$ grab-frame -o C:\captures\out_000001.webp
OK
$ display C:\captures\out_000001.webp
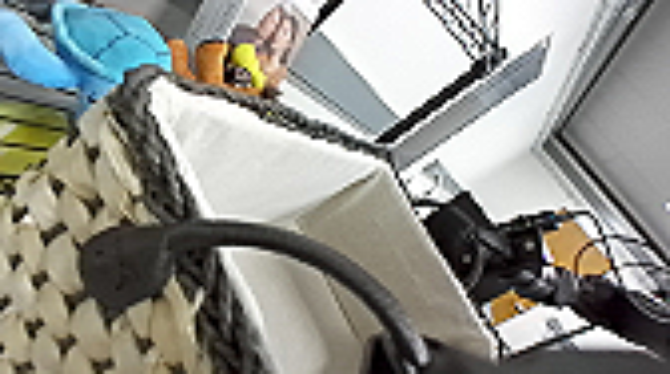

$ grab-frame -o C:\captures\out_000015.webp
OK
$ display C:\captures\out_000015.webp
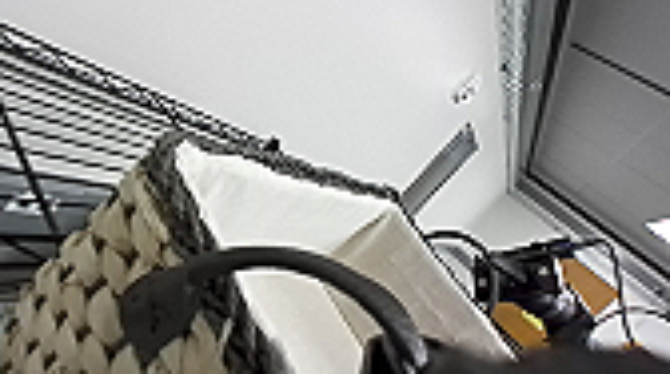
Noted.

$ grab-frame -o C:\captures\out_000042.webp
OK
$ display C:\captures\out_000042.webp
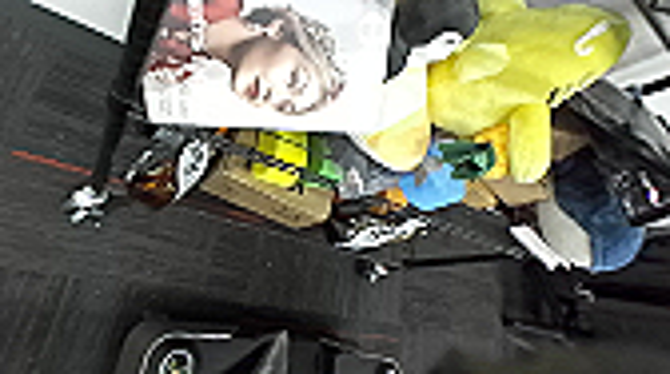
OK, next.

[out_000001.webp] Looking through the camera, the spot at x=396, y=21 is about 1.0 meters away.
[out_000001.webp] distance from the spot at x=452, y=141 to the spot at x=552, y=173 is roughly 2.1 meters
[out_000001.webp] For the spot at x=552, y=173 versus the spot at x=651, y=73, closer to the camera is the spot at x=651, y=73.
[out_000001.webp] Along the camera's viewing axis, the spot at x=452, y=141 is 2.2 meters out.
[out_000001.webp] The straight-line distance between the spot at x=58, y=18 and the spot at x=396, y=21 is 0.8 meters.
